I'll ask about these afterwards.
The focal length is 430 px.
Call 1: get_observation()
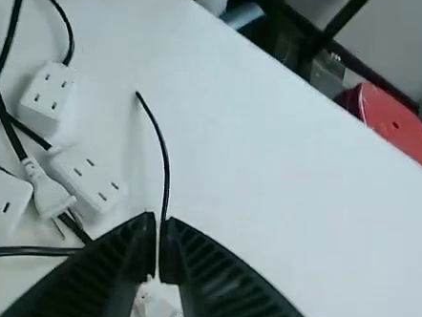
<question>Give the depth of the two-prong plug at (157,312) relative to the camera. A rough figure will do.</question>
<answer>258 mm</answer>
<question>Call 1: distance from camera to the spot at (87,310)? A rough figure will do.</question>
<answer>89 mm</answer>
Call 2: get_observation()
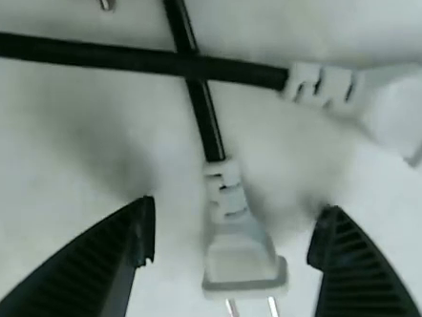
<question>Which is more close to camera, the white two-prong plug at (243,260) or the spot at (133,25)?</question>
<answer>the spot at (133,25)</answer>
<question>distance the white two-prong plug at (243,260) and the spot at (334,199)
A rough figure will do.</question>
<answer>31 mm</answer>
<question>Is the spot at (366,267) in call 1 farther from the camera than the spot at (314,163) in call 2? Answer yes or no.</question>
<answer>yes</answer>
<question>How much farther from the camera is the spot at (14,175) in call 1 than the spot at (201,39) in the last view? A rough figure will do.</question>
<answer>156 mm</answer>
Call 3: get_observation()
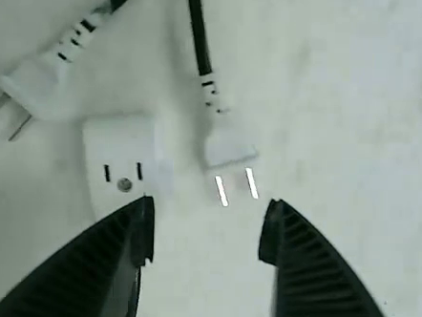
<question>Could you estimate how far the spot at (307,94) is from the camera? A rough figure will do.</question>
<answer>177 mm</answer>
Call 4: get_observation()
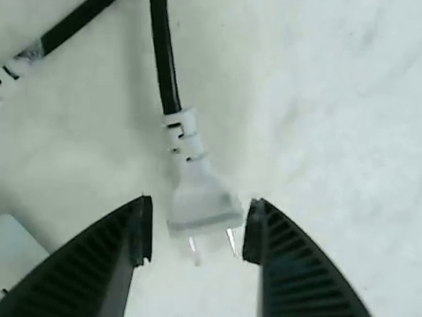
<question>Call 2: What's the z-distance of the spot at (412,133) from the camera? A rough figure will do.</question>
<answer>110 mm</answer>
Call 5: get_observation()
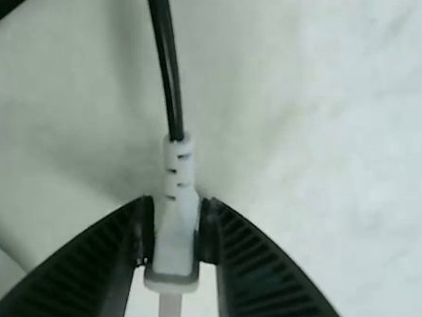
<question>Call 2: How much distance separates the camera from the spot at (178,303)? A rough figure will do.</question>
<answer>139 mm</answer>
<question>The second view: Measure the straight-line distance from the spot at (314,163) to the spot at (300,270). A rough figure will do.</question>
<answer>37 mm</answer>
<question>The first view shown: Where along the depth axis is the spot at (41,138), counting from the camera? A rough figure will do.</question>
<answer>276 mm</answer>
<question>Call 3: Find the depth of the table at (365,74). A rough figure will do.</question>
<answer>178 mm</answer>
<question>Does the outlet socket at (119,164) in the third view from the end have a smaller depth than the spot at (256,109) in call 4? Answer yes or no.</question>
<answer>no</answer>
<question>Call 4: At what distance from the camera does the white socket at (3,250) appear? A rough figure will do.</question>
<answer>123 mm</answer>
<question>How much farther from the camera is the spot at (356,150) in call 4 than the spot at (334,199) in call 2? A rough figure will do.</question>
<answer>21 mm</answer>
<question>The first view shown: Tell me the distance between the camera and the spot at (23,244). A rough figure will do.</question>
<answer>241 mm</answer>
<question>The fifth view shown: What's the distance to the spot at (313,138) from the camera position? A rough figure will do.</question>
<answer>118 mm</answer>
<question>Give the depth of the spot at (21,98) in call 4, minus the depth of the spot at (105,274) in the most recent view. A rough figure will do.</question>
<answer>32 mm</answer>
